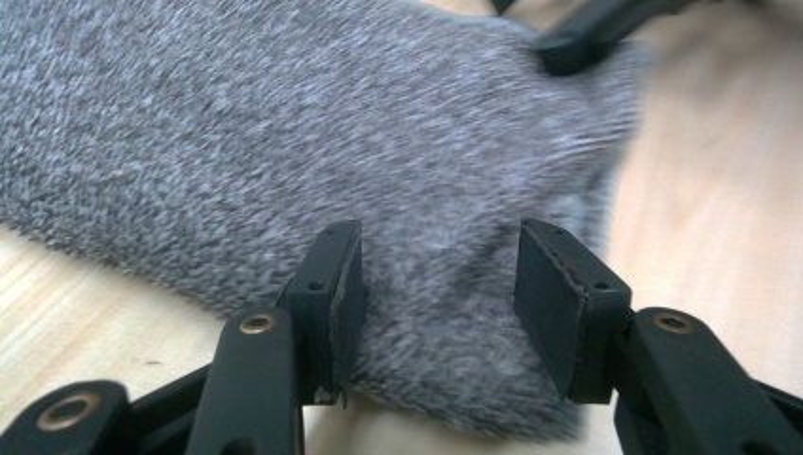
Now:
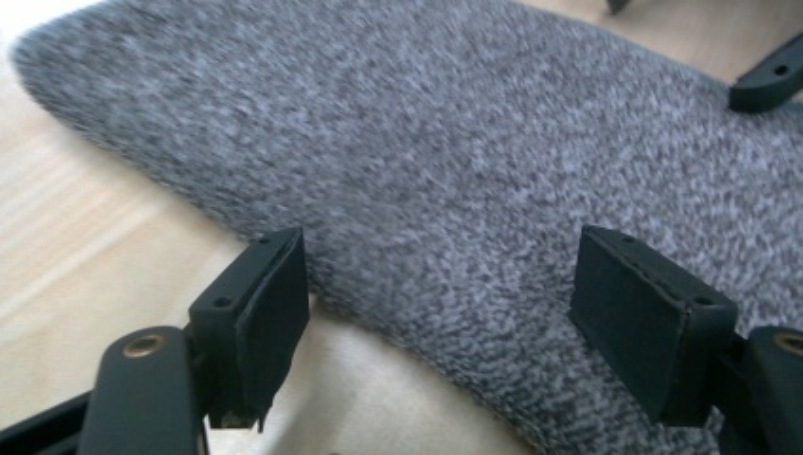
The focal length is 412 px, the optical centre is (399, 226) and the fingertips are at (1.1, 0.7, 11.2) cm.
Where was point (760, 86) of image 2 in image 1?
[554, 47]
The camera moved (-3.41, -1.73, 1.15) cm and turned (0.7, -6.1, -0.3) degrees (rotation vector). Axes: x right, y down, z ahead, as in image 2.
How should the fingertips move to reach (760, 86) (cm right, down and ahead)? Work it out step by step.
In image 1: (554, 47)
Lens distortion: small
Corrected for the turn = (554, 47) rotated by (-0.7, 6.1, 0.3) degrees = (606, 46)
Shift in x = 606 - 760 = -154 px
Pixels from centre = 606 - 399 = 207 px
Depth = (focal length × move right - pixels from centre × move ahead) / shift = (412 × (-3.41) - 207 × 1.15) / (-154) = (-1404.92 - 238.05) / (-154) = -1642.97 / (-154) = 10.7 cm
Right of the camera ≈ 9.5 cm
Down from the camera ≈ -3.7 cm
From the fingertips = (right, down, depth) - fingertips = (9.5, -3.7, 10.7) - (1.1, 0.7, 11.2) = (8.4, -4.4, -0.5) cm
Between the fingers? no
